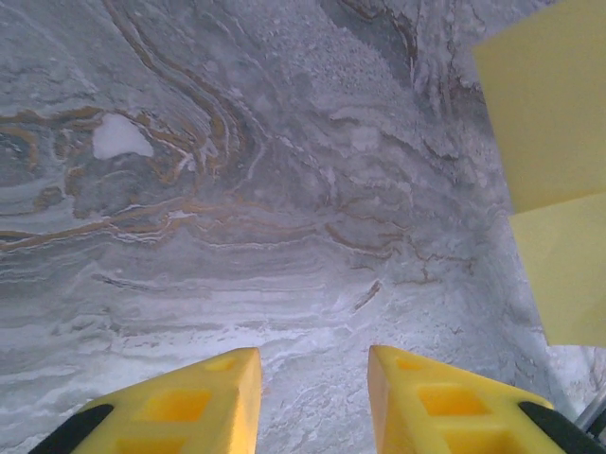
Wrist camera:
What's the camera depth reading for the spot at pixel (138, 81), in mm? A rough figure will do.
~150 millimetres

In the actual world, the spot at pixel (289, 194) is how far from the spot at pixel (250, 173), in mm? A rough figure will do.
~23 millimetres

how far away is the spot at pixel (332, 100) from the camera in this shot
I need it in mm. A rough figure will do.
~209 millimetres

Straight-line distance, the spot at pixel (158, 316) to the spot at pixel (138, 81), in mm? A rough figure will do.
~96 millimetres

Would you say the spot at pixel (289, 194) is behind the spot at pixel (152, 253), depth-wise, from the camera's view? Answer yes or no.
Yes

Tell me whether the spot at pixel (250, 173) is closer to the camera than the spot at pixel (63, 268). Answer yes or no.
No

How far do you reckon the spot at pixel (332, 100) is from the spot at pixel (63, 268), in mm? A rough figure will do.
~154 millimetres

